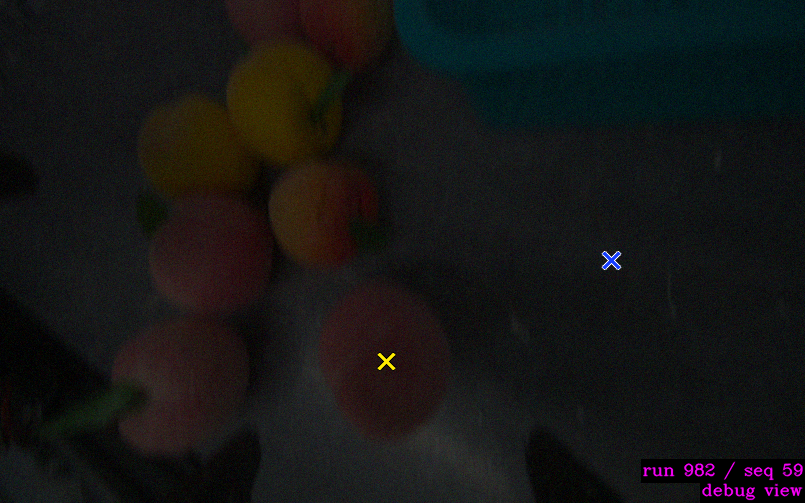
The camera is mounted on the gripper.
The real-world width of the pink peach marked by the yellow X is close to 0.064 meters.
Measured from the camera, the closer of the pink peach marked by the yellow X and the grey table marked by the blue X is the pink peach.
